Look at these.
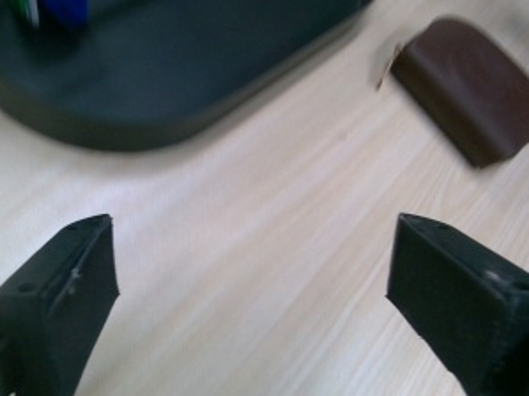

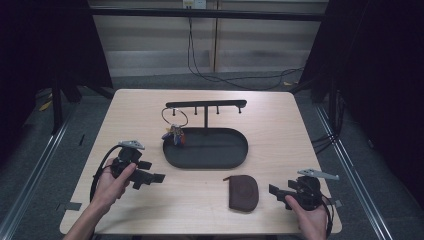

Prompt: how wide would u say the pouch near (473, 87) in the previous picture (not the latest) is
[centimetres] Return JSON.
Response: {"answer_cm": 10.1}

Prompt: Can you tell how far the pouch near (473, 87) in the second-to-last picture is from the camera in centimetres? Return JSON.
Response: {"answer_cm": 25.3}

